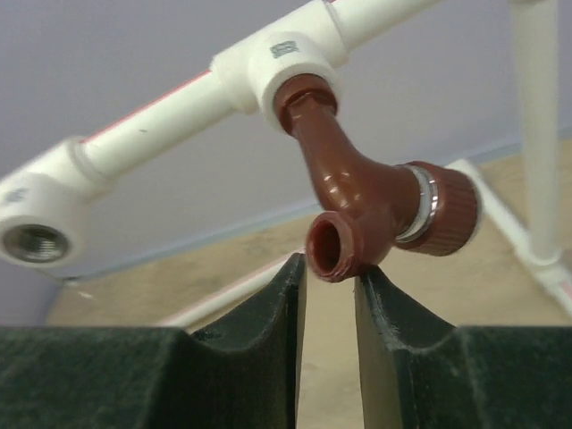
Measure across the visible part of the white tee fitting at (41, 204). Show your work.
Physical size ≈ 5.3 cm
Edge pixels: (19, 168), (75, 258)
Apparent size = sqrt((75 - 19)^2 + (258 - 168)^2) = 106 px
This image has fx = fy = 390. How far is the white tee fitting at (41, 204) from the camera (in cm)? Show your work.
Depth = focal length * physical size / apparent size = 390 * 5.3 / 106 = 19.5 cm
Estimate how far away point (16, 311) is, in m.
0.781
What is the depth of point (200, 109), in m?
0.189
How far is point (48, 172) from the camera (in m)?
0.190
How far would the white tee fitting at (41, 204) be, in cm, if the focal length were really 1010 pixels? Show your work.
Depth = focal length * physical size / apparent size = 1010 * 5.3 / 106 = 50.5 cm
